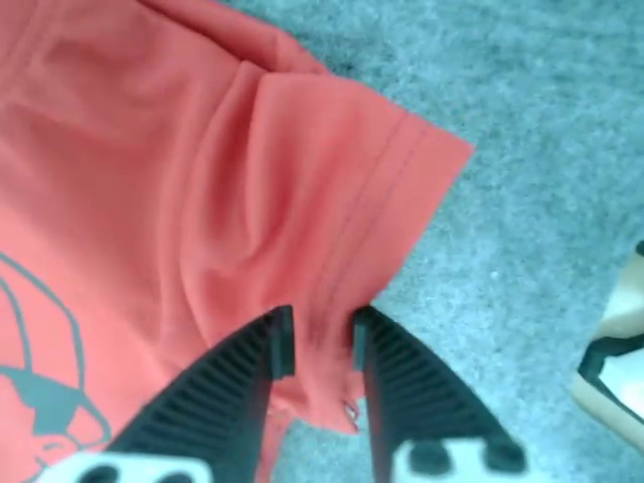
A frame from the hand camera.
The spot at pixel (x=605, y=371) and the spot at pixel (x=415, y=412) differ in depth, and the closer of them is the spot at pixel (x=415, y=412).
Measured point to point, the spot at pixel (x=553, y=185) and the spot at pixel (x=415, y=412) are 0.104 metres apart.
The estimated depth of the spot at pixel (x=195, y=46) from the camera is 0.139 metres.
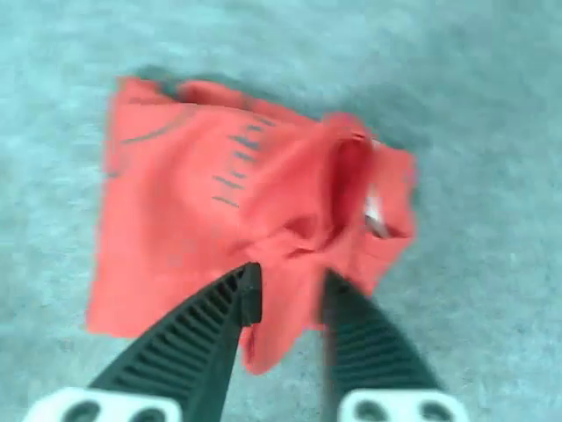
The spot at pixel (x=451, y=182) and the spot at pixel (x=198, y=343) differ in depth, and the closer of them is the spot at pixel (x=198, y=343).
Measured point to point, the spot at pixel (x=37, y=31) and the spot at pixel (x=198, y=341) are 0.203 metres apart.
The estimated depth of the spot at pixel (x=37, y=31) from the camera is 0.207 metres.
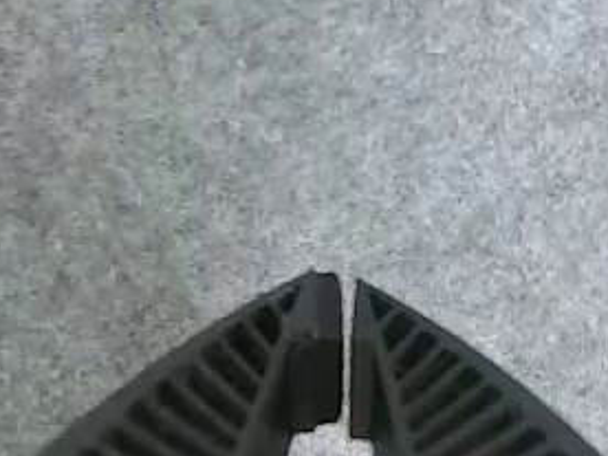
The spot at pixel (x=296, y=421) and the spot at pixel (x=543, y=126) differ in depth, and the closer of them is the spot at pixel (x=296, y=421).
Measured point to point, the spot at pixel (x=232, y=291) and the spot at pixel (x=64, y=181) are 0.051 metres apart.
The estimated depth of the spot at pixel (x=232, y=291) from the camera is 0.266 metres.
